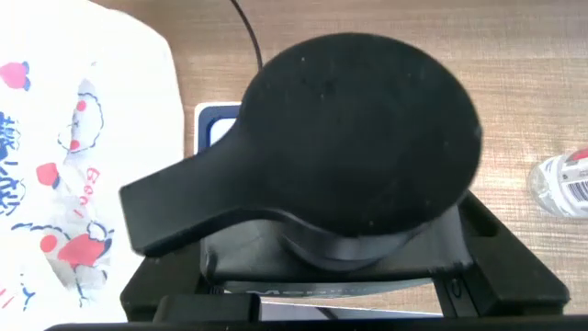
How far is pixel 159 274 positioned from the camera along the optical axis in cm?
7.6

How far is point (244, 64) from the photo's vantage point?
32.8cm

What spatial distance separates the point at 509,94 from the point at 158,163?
0.343 metres

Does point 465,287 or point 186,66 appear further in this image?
point 186,66

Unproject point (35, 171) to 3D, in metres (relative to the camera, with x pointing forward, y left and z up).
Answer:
(0.290, 0.250, -0.007)

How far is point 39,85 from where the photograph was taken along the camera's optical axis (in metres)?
0.295

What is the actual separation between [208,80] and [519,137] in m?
0.313

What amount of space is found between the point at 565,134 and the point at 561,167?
3.3 cm

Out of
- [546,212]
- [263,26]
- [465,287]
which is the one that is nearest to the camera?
[465,287]

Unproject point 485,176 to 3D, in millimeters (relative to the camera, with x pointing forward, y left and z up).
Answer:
(269, -170, -11)

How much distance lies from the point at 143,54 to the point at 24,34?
0.099 meters

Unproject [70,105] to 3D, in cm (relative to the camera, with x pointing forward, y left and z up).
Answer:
(31.9, 23.7, 6.2)

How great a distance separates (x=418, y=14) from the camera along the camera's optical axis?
1.046ft

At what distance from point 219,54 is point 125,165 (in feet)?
0.505

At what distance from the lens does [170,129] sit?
0.993 ft

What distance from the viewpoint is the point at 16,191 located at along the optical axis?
28.1 centimetres

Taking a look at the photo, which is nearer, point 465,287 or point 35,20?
point 465,287

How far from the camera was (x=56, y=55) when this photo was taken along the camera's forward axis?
306 millimetres

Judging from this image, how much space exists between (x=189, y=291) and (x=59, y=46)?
1.154ft

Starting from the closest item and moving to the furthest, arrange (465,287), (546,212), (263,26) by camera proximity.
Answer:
1. (465,287)
2. (546,212)
3. (263,26)

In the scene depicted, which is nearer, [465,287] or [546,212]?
[465,287]

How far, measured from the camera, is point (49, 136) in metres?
0.301

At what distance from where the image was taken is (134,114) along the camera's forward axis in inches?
12.68
